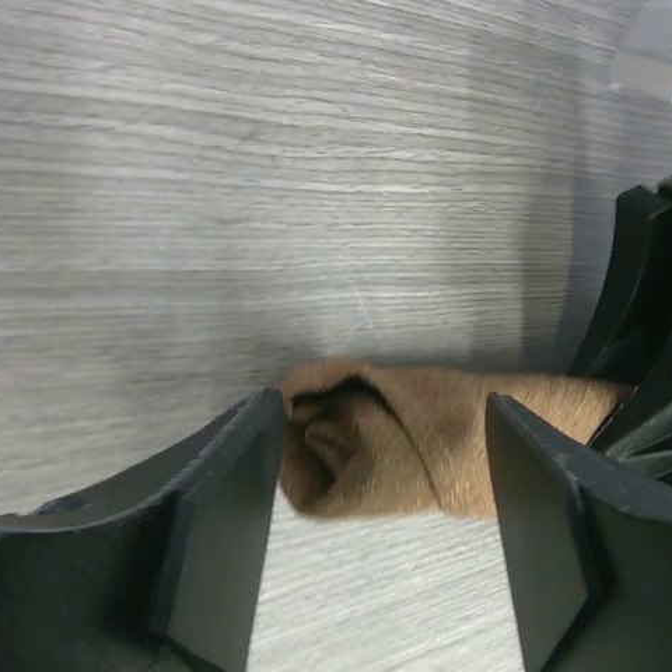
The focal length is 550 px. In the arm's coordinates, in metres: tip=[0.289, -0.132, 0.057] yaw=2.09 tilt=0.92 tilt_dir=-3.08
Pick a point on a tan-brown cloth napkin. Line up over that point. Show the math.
Tan-brown cloth napkin: at (384, 441)
Going straight down, the gripper lands at: (331, 387)
Gap right in the picture ≈ 0.013 m
Gap up in the picture ≈ -0.017 m
Picture right, in the arm's axes = (cos(yaw), sin(yaw)) = (cos(2.09), sin(2.09)) = (-0.496, 0.868)
Picture up, in the arm's axes = (-sin(yaw), cos(yaw)) = (-0.868, -0.496)
Move = gap right · picture right + gap up · picture up = 0.013 · (-0.496, 0.868) + (-0.017) · (-0.868, -0.496) = (0.008, 0.020) m
Target = tip + move = (0.289, -0.132) + (0.008, 0.020) = (0.297, -0.112) m
Length of the move = √(0.008² + 0.020²) = 0.022 m
Lined up already (within 0.02 m)? 0.022 ≥ 0.02, so no
